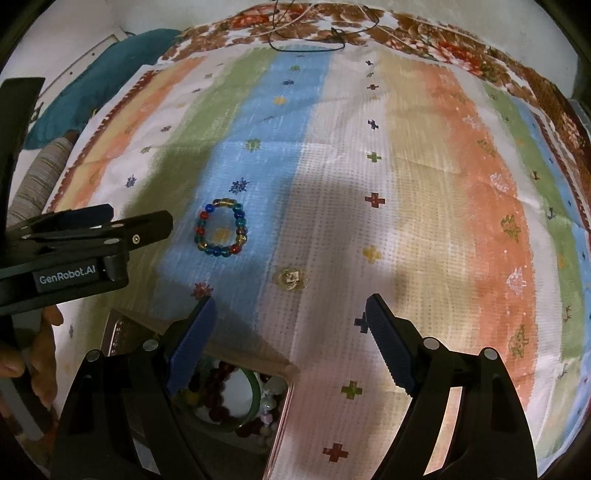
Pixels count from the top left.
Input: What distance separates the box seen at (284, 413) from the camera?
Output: 97 mm
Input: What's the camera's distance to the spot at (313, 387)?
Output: 149 mm
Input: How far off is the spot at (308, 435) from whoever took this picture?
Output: 129 mm
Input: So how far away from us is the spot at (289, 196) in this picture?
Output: 220 mm
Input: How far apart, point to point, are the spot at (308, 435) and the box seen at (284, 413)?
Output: 69 mm
